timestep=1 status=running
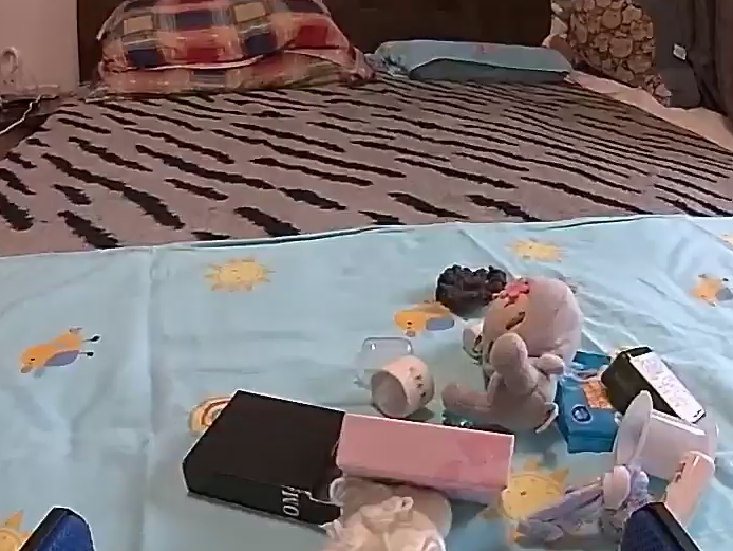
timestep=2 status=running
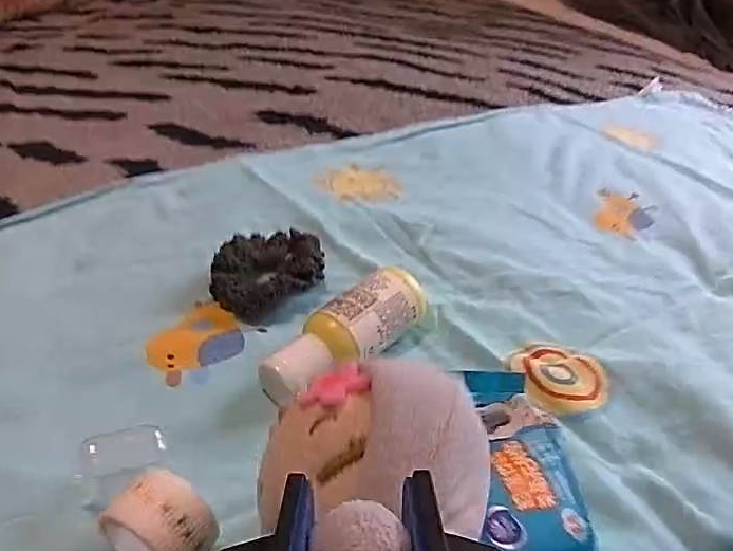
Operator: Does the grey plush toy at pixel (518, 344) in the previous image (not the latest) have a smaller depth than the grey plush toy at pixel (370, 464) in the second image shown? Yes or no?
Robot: No.
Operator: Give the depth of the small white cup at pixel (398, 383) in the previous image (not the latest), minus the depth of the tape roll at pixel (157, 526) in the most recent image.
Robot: 19.8cm.
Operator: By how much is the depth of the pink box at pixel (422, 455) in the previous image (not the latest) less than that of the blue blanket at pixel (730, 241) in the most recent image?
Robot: 11.2cm.
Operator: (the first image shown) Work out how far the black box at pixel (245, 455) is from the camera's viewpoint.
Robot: 32.4cm.
